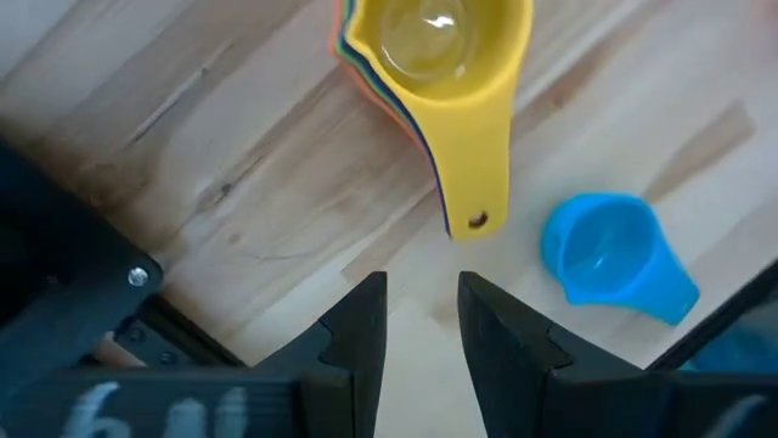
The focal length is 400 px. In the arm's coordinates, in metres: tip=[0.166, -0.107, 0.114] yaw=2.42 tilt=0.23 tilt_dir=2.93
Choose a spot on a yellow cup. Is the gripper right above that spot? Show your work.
Yellow cup: pixel (444, 49)
Going straight down, the gripper lands at: (366, 203)
Error right in the picture: about 0.030 m
Error up in the picture: about 0.078 m
Picture right, in the arm's axes = (cos(yaw), sin(yaw)) = (cos(2.42), sin(2.42)) = (-0.751, 0.661)
Picture up, in the arm's axes = (-sin(yaw), cos(yaw)) = (-0.661, -0.751)
Move = error right * picture right + error up * picture up = 0.030 * (-0.751, 0.661) + 0.078 * (-0.661, -0.751) = (-0.074, -0.039) m
Target = tip + move = (0.166, -0.107) + (-0.074, -0.039) = (0.092, -0.146) m
Length of the move = sqrt((-0.074)^2 + (-0.039)^2) = 0.084 m
Lined up (within 0.02 m)? 0.084 >= 0.02, so no
